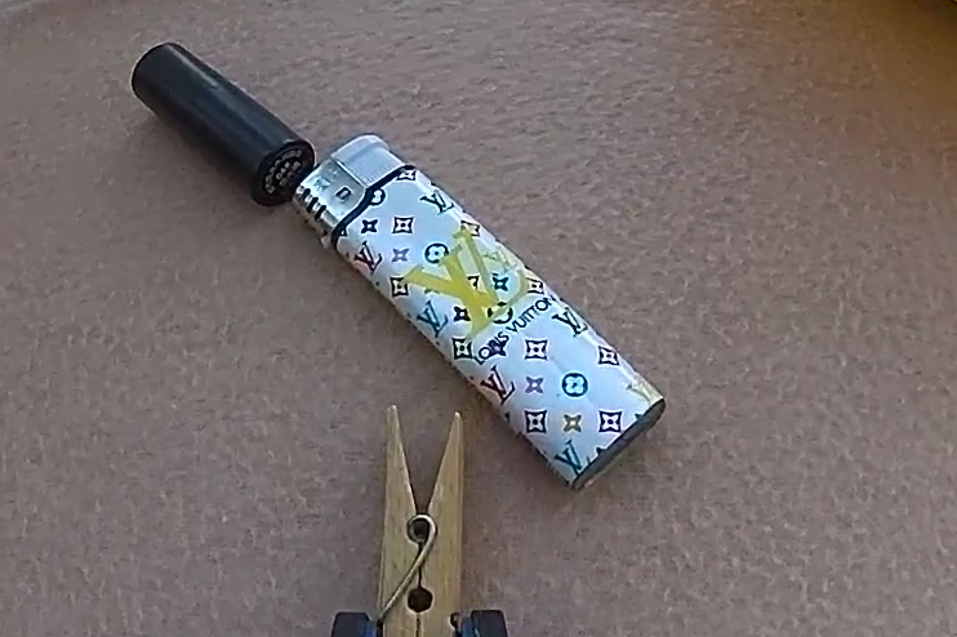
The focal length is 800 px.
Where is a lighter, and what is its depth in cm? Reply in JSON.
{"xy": [459, 288], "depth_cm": 14.1}
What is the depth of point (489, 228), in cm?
15.6
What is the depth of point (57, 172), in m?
0.177
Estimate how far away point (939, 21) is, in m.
0.165
